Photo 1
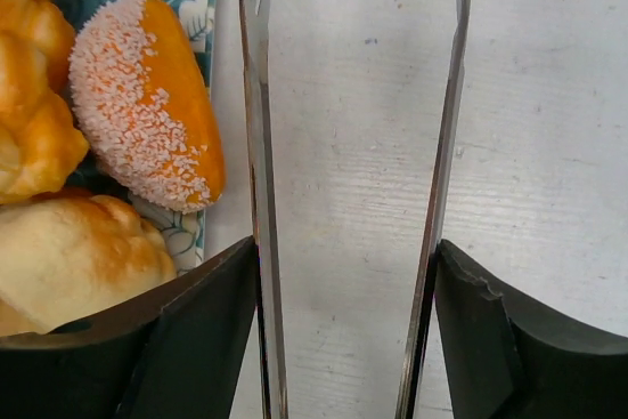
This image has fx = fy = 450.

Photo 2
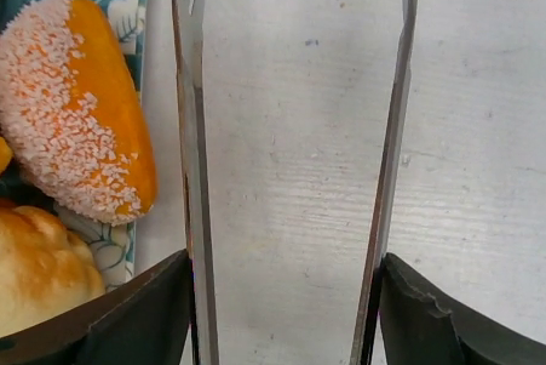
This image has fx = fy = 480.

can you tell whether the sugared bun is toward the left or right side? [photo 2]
left

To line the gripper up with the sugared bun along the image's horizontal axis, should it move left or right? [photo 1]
left

